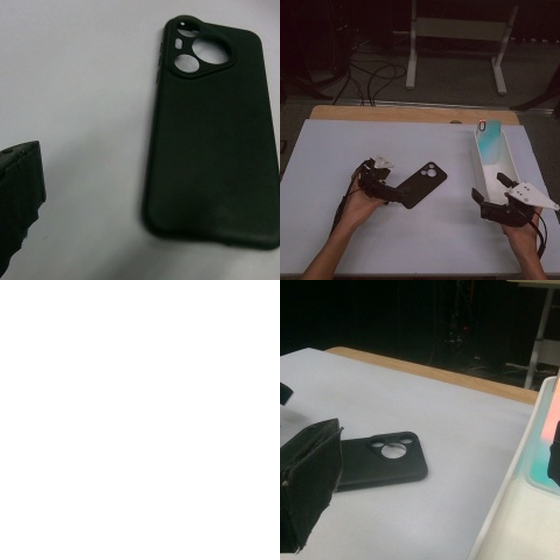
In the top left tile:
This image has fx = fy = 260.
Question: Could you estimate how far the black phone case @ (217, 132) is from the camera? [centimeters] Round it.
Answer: I'd say 16 cm.

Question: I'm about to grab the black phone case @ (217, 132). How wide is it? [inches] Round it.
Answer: Maybe 3 in.

